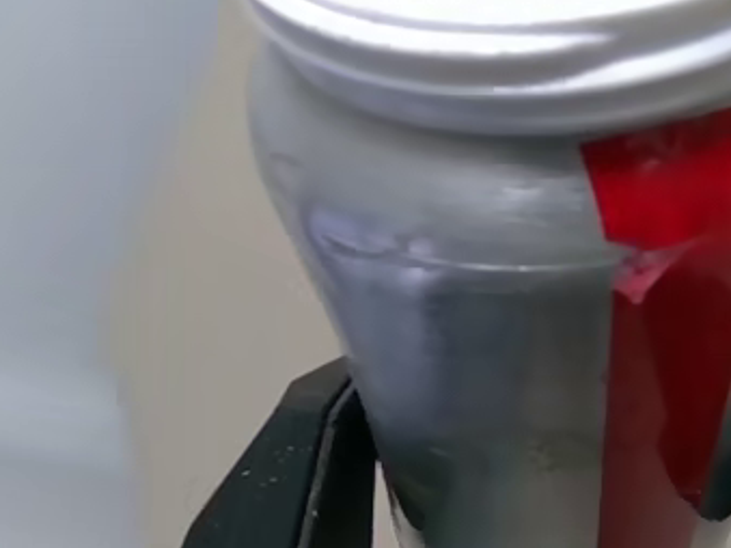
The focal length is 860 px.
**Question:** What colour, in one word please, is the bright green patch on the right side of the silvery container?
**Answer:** Red

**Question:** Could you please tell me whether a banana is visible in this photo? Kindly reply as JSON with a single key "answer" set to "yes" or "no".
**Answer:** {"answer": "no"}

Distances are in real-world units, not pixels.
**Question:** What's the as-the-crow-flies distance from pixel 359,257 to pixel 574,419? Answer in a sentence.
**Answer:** Measured point to point, pixel 359,257 and pixel 574,419 are 1.0 inches apart.

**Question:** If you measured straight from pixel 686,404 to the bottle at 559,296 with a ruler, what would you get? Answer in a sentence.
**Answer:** Taking depth into account, pixel 686,404 and the bottle at 559,296 are 0.8 inches apart.

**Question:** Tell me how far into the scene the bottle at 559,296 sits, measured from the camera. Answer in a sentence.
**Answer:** The distance from the camera to the bottle at 559,296 is 2.5 inches.

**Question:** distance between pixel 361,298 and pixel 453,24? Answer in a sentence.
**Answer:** The vector from pixel 361,298 to pixel 453,24 has a length of 1.0 inches.

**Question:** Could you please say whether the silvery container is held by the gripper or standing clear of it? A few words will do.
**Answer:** Held by the gripper

